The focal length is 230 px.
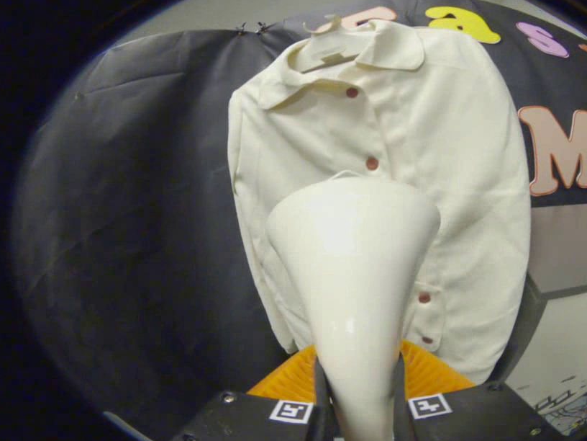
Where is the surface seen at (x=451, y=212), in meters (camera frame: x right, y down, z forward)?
(0.134, -0.011, 0.167)

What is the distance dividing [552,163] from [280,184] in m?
0.700

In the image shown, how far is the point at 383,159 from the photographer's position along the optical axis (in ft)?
0.705

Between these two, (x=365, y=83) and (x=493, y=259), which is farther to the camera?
(x=365, y=83)

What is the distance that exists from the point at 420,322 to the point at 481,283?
0.082 metres

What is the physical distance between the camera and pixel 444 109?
0.156 m

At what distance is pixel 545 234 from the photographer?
0.215 metres

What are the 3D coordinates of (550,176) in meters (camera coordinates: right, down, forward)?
(0.669, -0.172, 0.317)

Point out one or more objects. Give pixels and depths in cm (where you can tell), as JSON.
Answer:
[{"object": "cream shirt", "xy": [458, 156], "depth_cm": 15.9}, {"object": "cream garment steamer", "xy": [353, 263]}, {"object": "hanger", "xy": [328, 42]}]

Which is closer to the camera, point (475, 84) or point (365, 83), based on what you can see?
point (475, 84)

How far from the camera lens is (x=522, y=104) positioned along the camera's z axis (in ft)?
0.980

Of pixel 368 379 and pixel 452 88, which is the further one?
pixel 452 88

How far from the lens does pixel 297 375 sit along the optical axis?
8.5cm

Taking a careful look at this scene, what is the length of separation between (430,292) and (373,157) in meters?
0.171

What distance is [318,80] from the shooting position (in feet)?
0.737

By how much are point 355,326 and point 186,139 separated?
60.4 centimetres

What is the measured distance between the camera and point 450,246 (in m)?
0.172

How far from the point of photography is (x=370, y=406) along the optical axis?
0.070 meters
